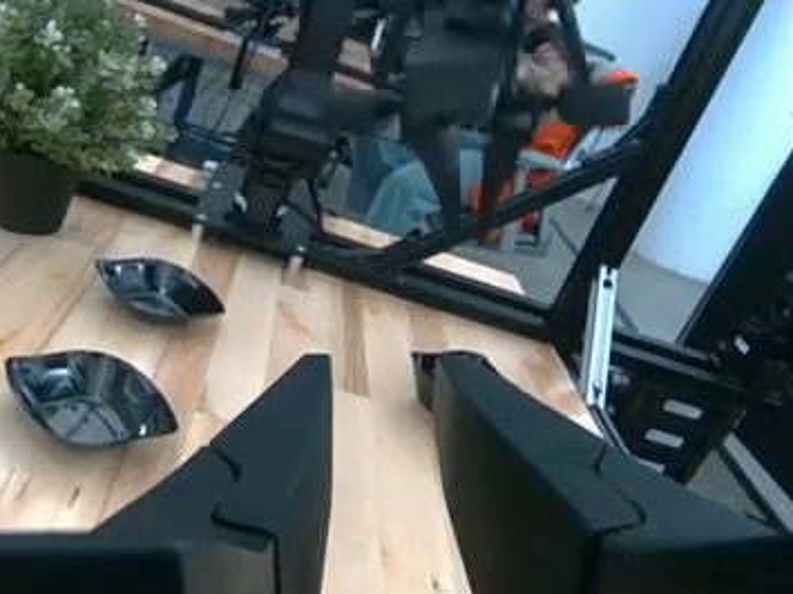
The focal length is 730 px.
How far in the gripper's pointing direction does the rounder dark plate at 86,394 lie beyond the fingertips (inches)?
About 11.7 inches
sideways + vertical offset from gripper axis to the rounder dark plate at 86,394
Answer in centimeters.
Left 15.8 centimeters; down 17.2 centimeters
